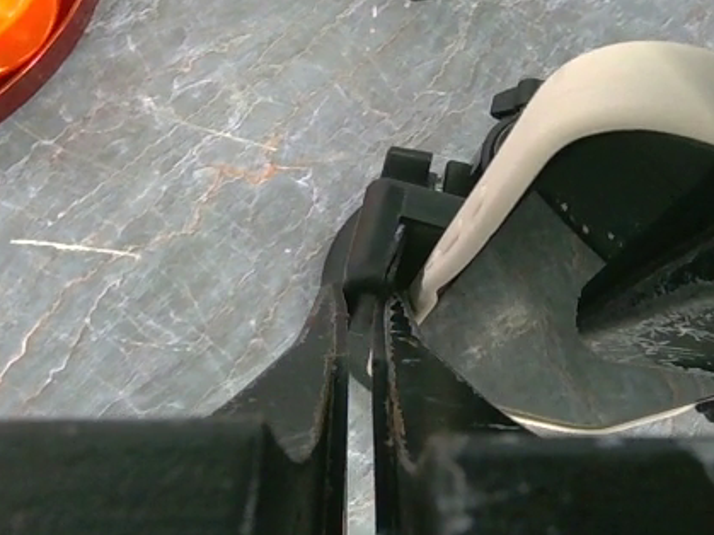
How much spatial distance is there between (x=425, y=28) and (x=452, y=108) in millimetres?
54

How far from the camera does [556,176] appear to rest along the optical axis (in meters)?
0.088

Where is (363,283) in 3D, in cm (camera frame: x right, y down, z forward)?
(0.1, 0.3, 13.0)

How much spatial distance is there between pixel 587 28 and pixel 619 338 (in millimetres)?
305

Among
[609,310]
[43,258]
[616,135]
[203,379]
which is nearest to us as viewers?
[616,135]

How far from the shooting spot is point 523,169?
0.084m

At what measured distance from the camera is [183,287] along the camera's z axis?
0.335 meters

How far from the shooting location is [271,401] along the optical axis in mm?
87

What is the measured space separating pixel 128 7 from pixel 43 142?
0.095m

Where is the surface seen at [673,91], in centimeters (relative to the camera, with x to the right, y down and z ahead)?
(3.4, -1.9, 6.8)

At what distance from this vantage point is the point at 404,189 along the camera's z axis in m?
0.133

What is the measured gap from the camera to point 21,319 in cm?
33.5

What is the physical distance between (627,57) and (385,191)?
6.7 cm

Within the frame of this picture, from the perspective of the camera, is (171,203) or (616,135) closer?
(616,135)

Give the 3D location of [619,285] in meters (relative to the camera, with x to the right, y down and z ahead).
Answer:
(0.043, 0.003, 0.109)

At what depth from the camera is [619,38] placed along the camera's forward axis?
1.193 feet

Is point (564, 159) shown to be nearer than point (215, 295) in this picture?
Yes

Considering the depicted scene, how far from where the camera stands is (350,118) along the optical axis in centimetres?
35.7

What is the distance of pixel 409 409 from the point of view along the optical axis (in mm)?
83

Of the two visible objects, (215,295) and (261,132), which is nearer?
(215,295)

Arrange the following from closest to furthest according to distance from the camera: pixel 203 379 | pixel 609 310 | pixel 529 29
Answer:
1. pixel 609 310
2. pixel 203 379
3. pixel 529 29

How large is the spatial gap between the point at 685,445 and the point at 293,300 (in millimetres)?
300
